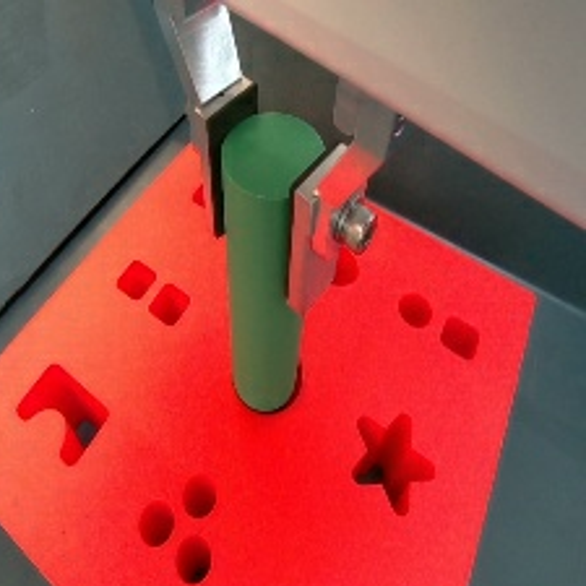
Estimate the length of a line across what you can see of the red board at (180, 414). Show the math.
Actual span ≈ 23.9 cm
Endpoints: (1, 359), (486, 509)
Span in pixels = √((486 − 1)² + (509 − 359)²) = 508 px
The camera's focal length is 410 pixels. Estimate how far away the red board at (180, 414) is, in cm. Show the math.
Depth = focal length × actual span ÷ span in pixels = 410 × 23.9 ÷ 508 = 19.3 cm
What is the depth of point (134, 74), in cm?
35.3
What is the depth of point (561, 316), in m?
0.280
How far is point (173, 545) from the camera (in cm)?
16.9
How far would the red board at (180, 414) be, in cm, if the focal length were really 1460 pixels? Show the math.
Depth = focal length × actual span ÷ span in pixels = 1460 × 23.9 ÷ 508 = 68.7 cm
